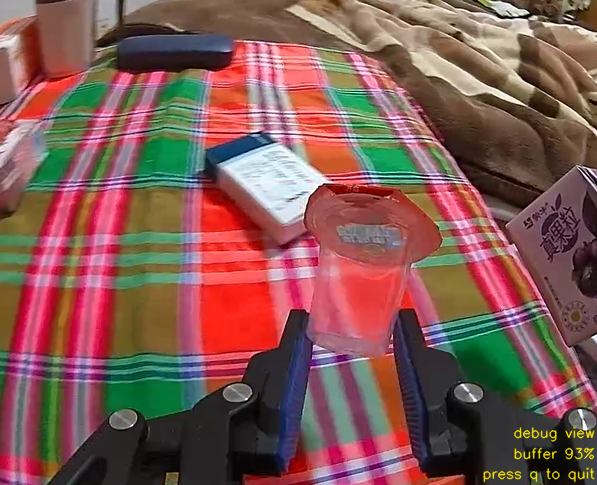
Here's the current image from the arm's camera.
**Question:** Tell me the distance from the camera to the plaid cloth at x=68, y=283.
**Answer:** Somewhere near 19.9 centimeters.

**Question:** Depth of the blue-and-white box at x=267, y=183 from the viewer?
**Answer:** I'd say 25.1 centimeters.

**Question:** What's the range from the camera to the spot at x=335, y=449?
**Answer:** 16.1 centimeters or so.

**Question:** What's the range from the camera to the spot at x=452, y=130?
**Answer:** 51.6 centimeters or so.

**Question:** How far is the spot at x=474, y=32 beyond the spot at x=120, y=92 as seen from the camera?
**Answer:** Roughly 49.1 centimeters farther from the camera.

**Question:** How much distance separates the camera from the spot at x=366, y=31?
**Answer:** Approximately 68.3 centimeters.

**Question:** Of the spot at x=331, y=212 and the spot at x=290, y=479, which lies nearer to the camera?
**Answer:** Looks like the spot at x=331, y=212.

